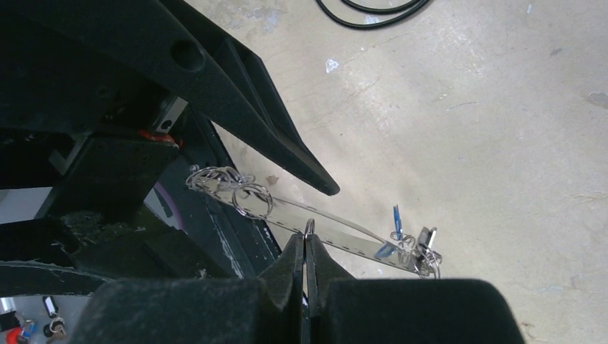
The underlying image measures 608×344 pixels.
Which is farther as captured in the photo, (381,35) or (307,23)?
(307,23)

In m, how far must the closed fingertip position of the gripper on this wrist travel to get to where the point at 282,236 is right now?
0.26

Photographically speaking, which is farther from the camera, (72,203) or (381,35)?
(381,35)

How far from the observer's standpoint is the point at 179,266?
14.3 centimetres

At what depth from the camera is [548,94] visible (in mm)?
310

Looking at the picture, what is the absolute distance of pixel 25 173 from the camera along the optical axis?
0.12 metres

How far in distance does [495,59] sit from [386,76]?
113 mm

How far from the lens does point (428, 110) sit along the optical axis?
0.35 m

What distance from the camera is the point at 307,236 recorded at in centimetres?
13.1

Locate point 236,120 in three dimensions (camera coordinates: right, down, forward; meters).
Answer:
(-0.025, -0.019, 0.106)

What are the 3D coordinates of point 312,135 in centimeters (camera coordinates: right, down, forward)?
(0.4, -5.1, 39.0)

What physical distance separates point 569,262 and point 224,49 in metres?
0.36

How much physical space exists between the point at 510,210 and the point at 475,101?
0.12m

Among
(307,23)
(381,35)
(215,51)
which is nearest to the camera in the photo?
(215,51)

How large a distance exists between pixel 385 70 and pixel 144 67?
1.058 feet

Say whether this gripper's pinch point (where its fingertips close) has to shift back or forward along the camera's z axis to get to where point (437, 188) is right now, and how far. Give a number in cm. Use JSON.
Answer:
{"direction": "forward", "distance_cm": 19.2}

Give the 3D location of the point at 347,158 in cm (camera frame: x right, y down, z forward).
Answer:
(4.5, -2.1, 37.4)

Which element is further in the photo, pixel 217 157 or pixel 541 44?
pixel 217 157

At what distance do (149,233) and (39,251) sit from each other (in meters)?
0.04

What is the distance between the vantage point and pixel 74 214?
0.13 metres

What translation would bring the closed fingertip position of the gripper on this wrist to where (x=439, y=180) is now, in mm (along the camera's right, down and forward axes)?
(144, -21, 192)

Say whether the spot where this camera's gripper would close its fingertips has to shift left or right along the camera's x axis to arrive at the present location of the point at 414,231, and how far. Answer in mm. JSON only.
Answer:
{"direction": "right", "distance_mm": 119}

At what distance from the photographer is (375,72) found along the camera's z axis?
1.205 feet

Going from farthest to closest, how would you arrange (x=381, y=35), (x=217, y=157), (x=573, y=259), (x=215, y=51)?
(x=217, y=157) > (x=381, y=35) > (x=573, y=259) > (x=215, y=51)

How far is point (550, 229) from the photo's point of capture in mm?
305

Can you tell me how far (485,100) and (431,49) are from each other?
8.2 centimetres

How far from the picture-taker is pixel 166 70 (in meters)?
0.09
